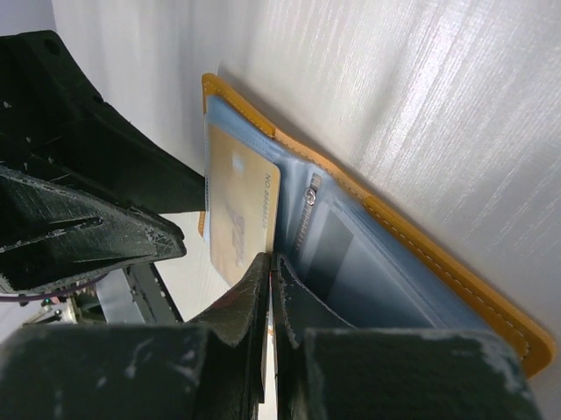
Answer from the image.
### Can you tell how far the spot at pixel (x=345, y=26) is from the camera? Answer in centimeters.
9.9 centimeters

### Tell me if the spot at pixel (x=346, y=118) is farther away than the spot at pixel (x=431, y=31). (yes/no)
yes

### how far away is the spot at pixel (x=240, y=350) from the camera in this shot
Answer in centimeters.
4.1 centimeters

### Looking at this photo, what's the depth of the spot at pixel (x=538, y=402)? Answer in centimeters.
7.9 centimeters

### Camera distance of the spot at pixel (x=323, y=233)? Answer in centimeters.
11.7 centimeters

### I need the actual distance from the spot at pixel (x=240, y=350) to the spot at pixel (x=346, y=118), not the on-screen one. Answer in centimeters.
8.3 centimeters

### How far is the spot at pixel (x=528, y=16) from the spot at pixel (x=323, y=233)? Answer in centimeters.
7.6 centimeters

